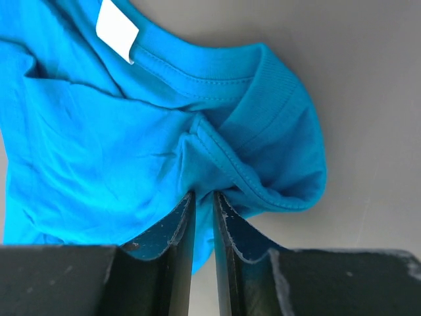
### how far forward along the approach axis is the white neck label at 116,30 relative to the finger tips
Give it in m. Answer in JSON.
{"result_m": 0.065}

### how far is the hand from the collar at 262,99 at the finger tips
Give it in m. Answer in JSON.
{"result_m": 0.064}

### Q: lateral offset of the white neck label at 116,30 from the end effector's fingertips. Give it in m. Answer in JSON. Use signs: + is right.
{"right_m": -0.048}

